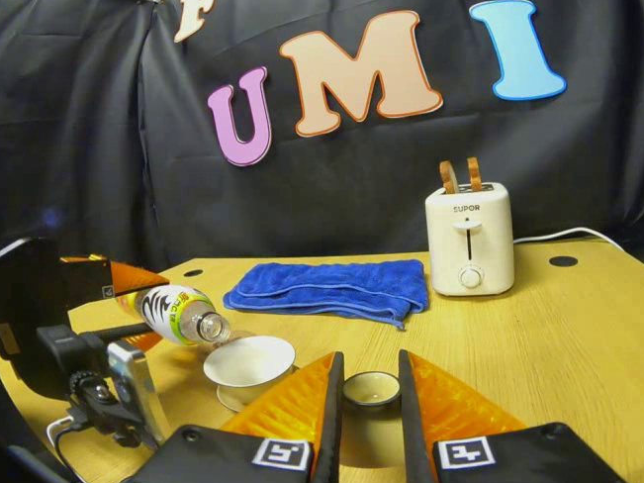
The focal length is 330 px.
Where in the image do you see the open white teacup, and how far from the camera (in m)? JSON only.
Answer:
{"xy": [248, 360], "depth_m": 0.290}

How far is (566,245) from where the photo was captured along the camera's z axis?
516mm

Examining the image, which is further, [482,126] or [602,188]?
[482,126]

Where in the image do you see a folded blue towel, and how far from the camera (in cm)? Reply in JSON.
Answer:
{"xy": [330, 288], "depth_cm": 50.7}

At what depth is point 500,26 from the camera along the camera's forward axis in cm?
47.1

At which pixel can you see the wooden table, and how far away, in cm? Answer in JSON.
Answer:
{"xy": [590, 350], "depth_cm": 22.0}

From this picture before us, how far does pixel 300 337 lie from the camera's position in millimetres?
429

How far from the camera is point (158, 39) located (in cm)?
105.4

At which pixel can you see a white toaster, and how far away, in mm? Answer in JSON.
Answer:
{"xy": [471, 239], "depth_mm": 402}

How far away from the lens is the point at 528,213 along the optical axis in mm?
571

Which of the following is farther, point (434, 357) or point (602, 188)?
point (602, 188)

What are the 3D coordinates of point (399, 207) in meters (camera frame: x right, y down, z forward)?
(0.193, -0.097, 0.773)

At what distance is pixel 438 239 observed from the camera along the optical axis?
1.437 ft

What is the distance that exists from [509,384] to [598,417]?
0.329 feet

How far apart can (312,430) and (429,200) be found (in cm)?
42.6

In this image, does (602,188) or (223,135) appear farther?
(223,135)

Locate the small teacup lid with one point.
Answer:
(372, 390)

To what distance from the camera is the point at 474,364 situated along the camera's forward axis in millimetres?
280

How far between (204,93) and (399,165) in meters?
0.804

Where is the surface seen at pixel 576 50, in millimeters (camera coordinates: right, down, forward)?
(518, -456, 379)

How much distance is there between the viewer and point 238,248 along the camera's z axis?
3.576ft

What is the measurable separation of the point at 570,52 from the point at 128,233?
65.35 inches
